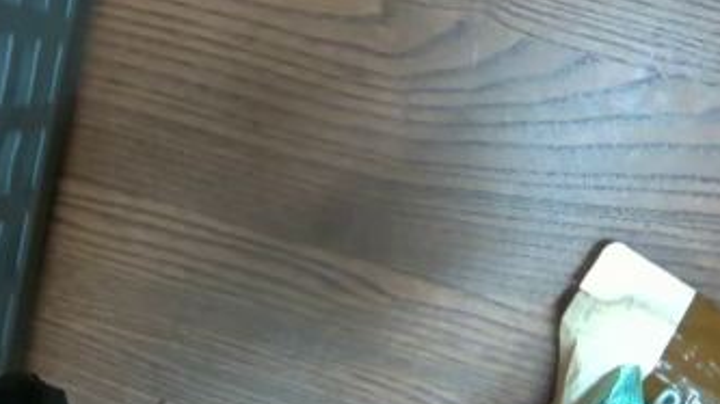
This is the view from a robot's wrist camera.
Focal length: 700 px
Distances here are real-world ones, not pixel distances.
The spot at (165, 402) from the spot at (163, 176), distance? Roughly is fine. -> 4 inches.
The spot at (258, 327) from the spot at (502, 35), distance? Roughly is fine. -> 7 inches.
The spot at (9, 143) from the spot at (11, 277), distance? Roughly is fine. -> 3 inches.
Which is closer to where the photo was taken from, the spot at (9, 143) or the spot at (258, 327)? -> The spot at (9, 143).
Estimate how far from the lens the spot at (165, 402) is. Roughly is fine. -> 14 inches.
